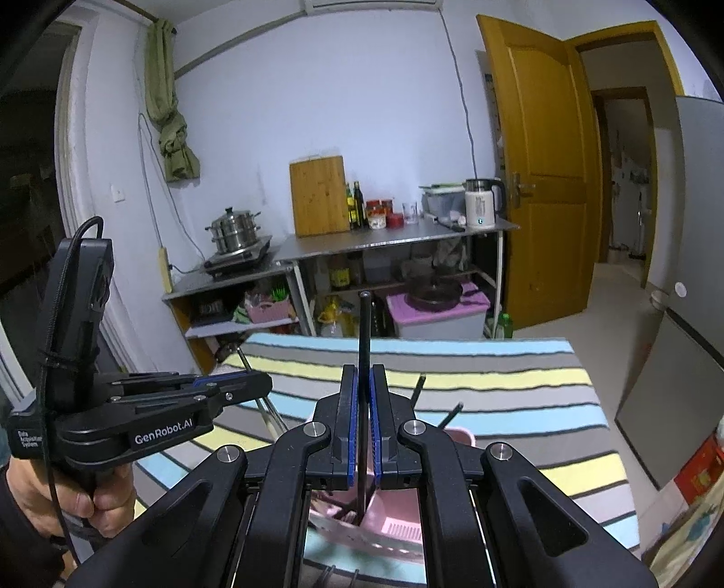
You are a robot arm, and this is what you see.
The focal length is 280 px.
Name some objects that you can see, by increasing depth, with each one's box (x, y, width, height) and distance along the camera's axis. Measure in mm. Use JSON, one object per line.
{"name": "pink plastic basket", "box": [360, 427, 115, 118], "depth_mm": 234}
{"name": "wooden door", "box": [477, 16, 124, 312], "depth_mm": 1112}
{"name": "white electric kettle", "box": [465, 179, 41, 50], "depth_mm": 1128}
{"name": "stainless steel pot", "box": [205, 208, 56, 46], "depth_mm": 1245}
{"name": "pink plastic basket", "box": [247, 296, 45, 27], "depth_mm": 1283}
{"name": "clear plastic container", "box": [424, 185, 41, 33], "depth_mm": 1373}
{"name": "black frying pan", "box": [406, 276, 73, 36], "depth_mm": 1391}
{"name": "wooden cutting board", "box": [290, 156, 59, 81], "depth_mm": 1453}
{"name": "dark glass bottle", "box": [354, 181, 15, 47], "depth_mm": 1475}

